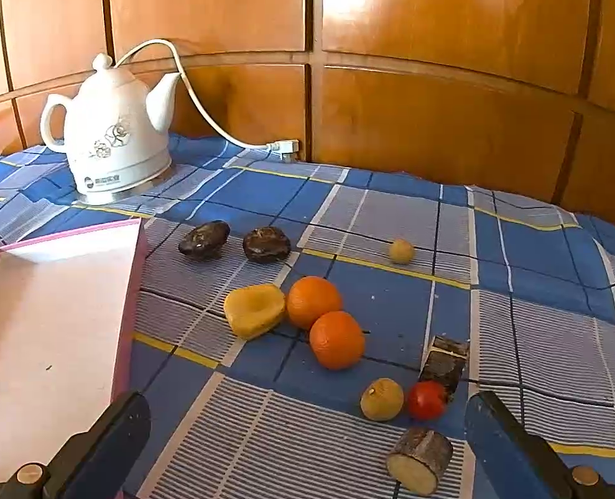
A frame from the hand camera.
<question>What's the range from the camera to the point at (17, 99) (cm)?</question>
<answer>approximately 67 cm</answer>
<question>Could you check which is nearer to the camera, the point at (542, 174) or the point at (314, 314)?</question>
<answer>the point at (314, 314)</answer>
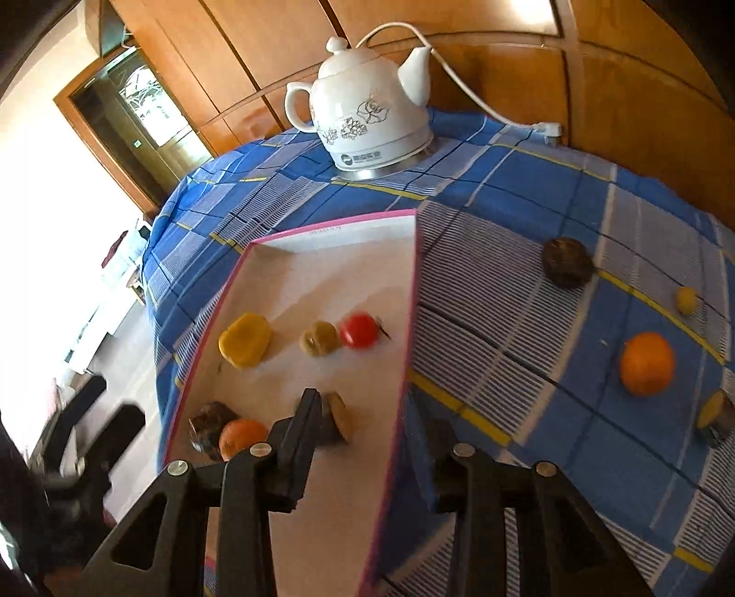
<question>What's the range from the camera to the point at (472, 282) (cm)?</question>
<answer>approximately 20 cm</answer>
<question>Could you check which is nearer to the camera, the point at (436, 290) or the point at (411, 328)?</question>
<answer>the point at (411, 328)</answer>
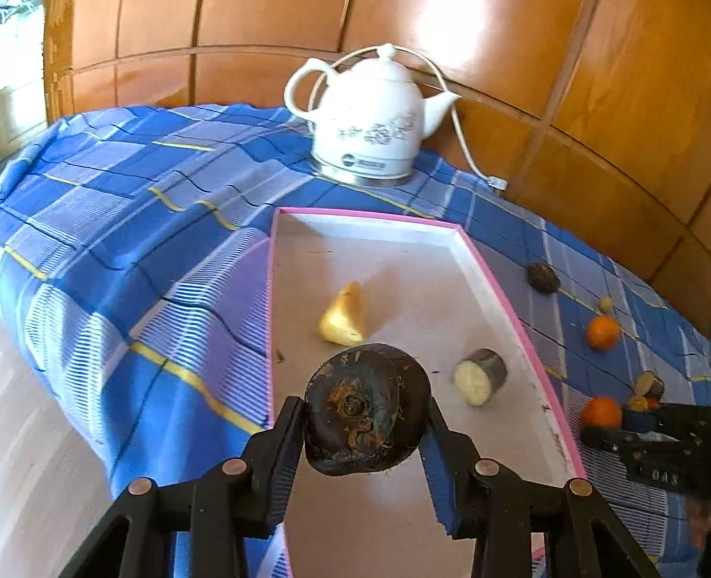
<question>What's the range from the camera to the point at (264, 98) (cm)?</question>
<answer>approximately 59 cm</answer>
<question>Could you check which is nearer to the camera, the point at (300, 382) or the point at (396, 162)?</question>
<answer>the point at (300, 382)</answer>
